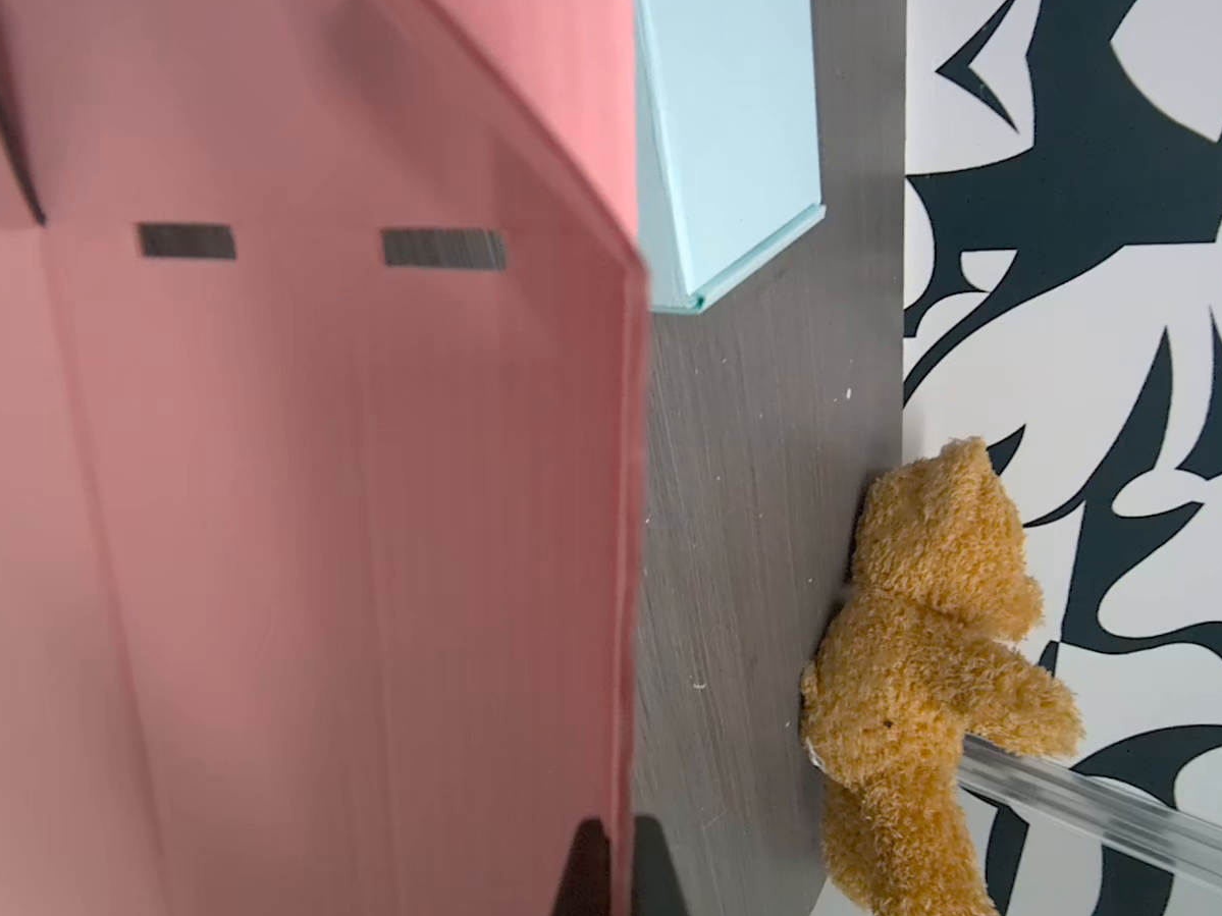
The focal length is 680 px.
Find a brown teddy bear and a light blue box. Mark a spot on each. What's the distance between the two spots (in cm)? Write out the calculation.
Brown teddy bear: pixel (917, 674), depth ≈ 41.4 cm
Light blue box: pixel (727, 101), depth ≈ 22.1 cm
Difference across the image ≈ 27.2 cm
Depth difference = 41.4 - 22.1 = 19.3 cm
Distance = sqrt(difference across the image^2 + depth difference^2) = sqrt(27.2^2 + 19.3^2) = 33.4 cm
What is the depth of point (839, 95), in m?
0.372
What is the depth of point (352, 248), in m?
0.114
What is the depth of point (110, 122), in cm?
11.4
